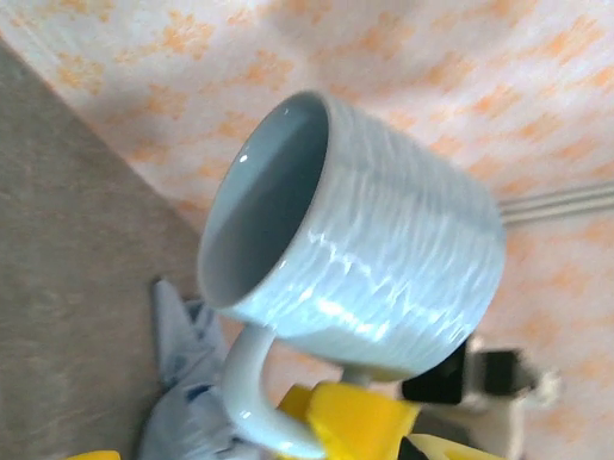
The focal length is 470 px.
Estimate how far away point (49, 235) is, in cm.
46.1
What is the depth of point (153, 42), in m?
0.459
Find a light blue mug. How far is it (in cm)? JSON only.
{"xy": [352, 249], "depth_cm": 15.4}
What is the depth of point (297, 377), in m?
0.832
